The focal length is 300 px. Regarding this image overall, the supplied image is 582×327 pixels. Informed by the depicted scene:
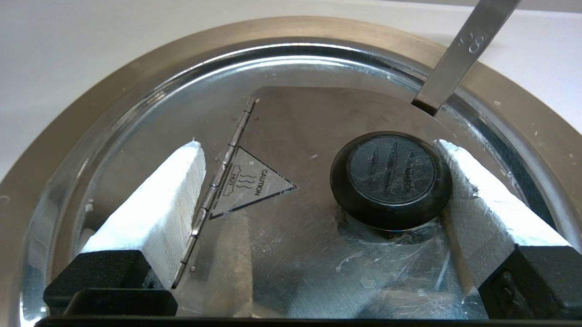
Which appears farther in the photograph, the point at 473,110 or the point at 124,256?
the point at 473,110

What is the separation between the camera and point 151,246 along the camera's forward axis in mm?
81

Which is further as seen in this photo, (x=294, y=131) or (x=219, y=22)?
(x=219, y=22)

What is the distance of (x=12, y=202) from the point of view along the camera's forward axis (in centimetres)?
13.3

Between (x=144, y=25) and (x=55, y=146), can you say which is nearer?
(x=55, y=146)

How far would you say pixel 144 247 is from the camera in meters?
0.077

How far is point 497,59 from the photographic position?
0.204m

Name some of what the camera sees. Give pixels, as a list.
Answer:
- black knob [391,179]

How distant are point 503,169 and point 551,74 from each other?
0.345ft

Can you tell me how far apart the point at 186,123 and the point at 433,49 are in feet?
0.534

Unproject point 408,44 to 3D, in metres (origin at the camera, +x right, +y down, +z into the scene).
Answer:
(0.077, -0.081, 0.192)

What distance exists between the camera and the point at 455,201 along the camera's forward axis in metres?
0.106

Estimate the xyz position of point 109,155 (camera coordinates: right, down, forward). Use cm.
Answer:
(-9.5, -0.6, 15.2)

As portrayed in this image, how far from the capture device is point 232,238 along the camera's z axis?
0.127m

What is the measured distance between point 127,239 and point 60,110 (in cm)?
13.9

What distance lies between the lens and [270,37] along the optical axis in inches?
7.68

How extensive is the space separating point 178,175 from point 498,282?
103 mm

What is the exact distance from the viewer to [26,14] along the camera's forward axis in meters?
0.224
